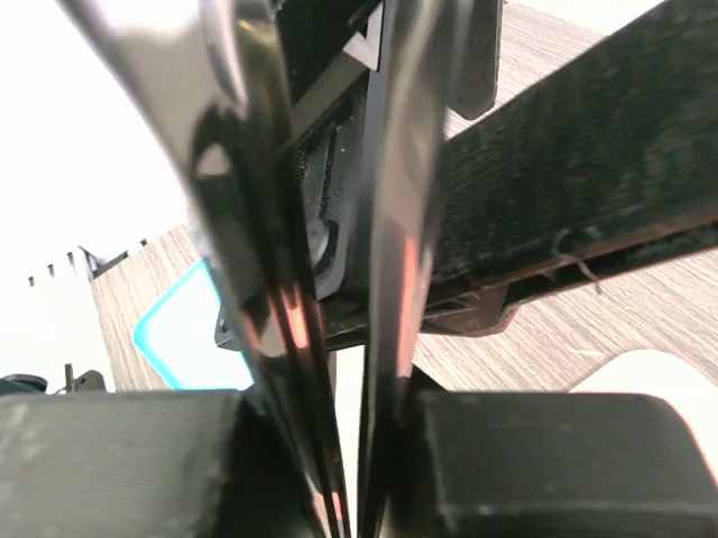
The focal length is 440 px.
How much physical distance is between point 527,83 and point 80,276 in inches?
23.82

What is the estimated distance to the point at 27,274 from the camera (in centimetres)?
58.4

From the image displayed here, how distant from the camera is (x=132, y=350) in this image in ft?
1.557

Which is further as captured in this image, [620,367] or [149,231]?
[149,231]

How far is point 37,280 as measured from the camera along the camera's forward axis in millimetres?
579

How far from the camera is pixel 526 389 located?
1.123 ft

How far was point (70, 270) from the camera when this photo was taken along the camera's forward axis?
1.873 ft

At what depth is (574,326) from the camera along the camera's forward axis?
35.7cm

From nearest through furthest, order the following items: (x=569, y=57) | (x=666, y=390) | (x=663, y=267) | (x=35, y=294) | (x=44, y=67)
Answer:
1. (x=666, y=390)
2. (x=663, y=267)
3. (x=44, y=67)
4. (x=569, y=57)
5. (x=35, y=294)

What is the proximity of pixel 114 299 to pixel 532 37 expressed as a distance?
2.016 feet

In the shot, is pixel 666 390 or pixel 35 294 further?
pixel 35 294

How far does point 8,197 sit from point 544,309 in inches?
23.68

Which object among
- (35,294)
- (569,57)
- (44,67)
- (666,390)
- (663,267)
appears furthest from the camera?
(35,294)

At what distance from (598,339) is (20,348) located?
62.5 cm

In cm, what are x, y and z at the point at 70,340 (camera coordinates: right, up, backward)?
(-33.8, -8.4, -50.6)

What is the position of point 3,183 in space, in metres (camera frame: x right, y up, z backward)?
(-0.411, 0.098, -0.500)

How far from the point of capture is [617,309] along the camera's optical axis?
35.4 cm

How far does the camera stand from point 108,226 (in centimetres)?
60.2

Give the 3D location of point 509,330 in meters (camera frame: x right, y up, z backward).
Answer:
(0.126, -0.052, -0.371)

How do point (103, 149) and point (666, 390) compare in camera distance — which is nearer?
point (666, 390)

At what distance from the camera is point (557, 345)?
353 millimetres

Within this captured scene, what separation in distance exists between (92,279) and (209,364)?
251 mm

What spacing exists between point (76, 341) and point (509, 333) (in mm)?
474
